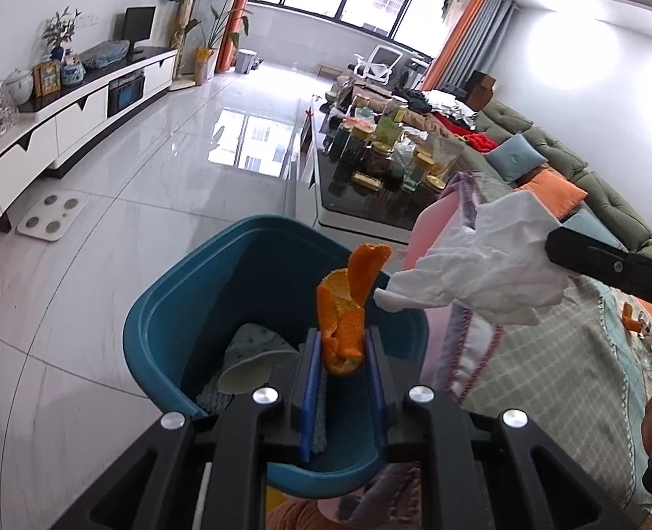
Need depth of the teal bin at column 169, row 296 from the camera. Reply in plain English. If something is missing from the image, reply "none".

Its depth is about 8.0 inches.

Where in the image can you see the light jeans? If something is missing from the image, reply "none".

none

